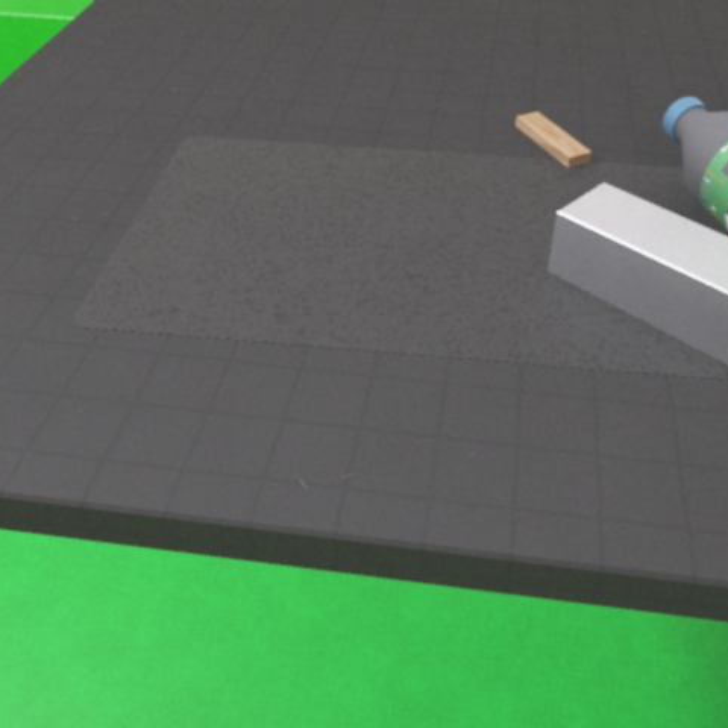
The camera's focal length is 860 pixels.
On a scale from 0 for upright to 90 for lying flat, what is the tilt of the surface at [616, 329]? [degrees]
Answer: about 90°
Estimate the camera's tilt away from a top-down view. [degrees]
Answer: about 48°
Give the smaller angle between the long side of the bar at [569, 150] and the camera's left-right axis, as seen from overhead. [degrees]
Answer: about 65°
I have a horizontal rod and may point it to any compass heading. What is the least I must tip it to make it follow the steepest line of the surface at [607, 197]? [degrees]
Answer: about 0°
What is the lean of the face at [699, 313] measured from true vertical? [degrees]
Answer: about 0°
